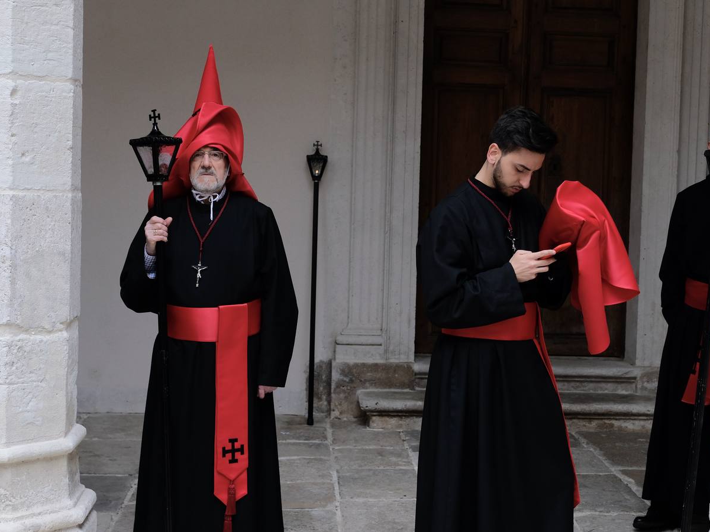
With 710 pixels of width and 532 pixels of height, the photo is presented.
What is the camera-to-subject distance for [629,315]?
6.76 m

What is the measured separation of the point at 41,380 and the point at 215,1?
4091mm

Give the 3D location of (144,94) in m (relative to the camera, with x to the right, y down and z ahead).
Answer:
(-1.47, -1.19, 6.43)

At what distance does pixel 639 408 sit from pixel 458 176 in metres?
2.07

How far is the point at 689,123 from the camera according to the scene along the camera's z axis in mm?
6521

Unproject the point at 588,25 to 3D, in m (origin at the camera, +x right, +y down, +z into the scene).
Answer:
(1.72, -1.77, 6.79)

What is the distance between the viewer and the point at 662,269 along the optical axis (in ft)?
15.1

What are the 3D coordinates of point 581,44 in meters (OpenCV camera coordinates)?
(1.67, -1.64, 6.82)

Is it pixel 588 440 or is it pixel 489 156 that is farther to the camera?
pixel 588 440

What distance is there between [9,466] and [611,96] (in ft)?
17.3

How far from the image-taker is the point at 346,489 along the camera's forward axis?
16.4ft

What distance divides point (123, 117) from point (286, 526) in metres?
3.29

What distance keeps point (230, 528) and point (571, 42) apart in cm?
463

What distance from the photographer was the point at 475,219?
3.36m

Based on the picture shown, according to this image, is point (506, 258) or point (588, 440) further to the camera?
point (588, 440)

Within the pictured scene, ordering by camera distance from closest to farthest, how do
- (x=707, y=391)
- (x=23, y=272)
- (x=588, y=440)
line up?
(x=23, y=272) → (x=707, y=391) → (x=588, y=440)

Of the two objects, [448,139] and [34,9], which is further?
[448,139]

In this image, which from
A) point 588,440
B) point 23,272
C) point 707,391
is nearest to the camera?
point 23,272

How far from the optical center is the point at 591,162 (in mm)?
6868

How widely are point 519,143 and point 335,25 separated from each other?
139 inches

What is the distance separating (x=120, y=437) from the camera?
19.6 ft

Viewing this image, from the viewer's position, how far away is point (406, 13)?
21.0 feet

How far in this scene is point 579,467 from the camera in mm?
5419
